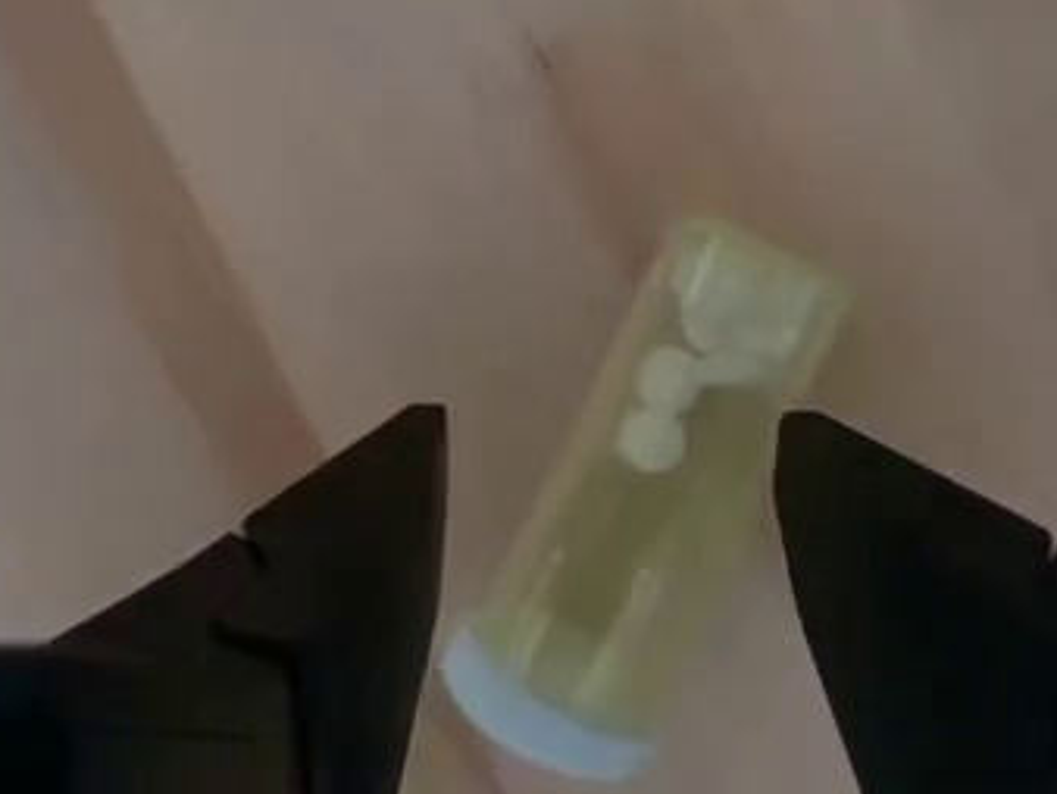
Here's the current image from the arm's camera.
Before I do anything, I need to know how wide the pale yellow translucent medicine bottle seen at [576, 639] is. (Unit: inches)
1.1 in
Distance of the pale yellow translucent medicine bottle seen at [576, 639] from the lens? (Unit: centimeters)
13.1 cm
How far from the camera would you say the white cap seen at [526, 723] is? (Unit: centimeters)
13.2 cm
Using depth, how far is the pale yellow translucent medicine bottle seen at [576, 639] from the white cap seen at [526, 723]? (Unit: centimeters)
1.3 cm
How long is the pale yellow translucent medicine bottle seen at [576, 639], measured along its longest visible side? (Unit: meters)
0.074 m
